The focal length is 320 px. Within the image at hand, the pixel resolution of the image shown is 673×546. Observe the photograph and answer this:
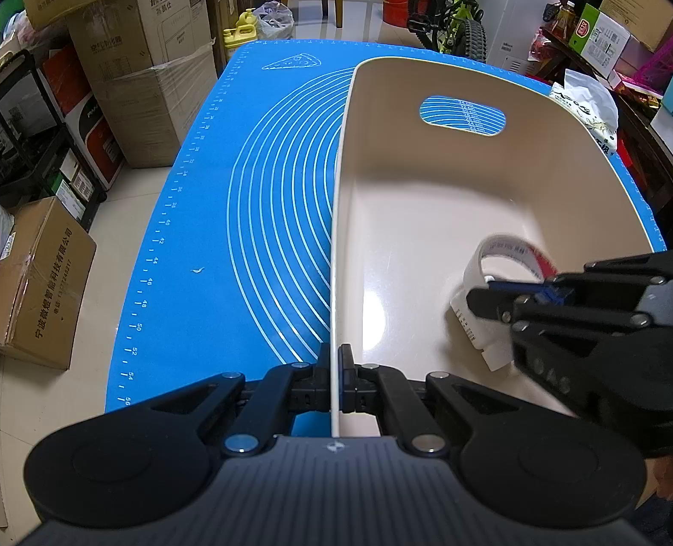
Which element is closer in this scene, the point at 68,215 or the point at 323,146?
the point at 323,146

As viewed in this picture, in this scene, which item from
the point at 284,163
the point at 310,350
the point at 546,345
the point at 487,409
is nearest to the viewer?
the point at 487,409

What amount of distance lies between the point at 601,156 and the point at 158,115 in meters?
0.976

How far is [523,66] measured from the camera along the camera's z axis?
106.7 cm

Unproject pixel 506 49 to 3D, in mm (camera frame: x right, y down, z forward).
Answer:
(779, -1033, 1038)

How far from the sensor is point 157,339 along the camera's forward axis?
20.9 cm

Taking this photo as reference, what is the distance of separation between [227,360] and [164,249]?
11.4 centimetres

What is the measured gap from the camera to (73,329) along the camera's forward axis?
0.625 metres

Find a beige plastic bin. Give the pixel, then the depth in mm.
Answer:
(421, 209), 274 mm

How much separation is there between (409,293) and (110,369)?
0.795 feet

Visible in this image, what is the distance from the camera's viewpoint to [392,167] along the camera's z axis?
11.03 inches

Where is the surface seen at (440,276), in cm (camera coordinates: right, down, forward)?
(8.2, 0.3, 24.3)

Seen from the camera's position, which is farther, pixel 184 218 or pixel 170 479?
pixel 184 218

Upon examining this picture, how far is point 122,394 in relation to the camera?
187 millimetres

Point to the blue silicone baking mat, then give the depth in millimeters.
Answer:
(186, 252), 245 millimeters

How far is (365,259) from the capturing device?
24.7cm

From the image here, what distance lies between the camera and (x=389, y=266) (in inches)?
9.65

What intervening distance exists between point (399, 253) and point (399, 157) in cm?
9.3

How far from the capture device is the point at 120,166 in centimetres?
88.3
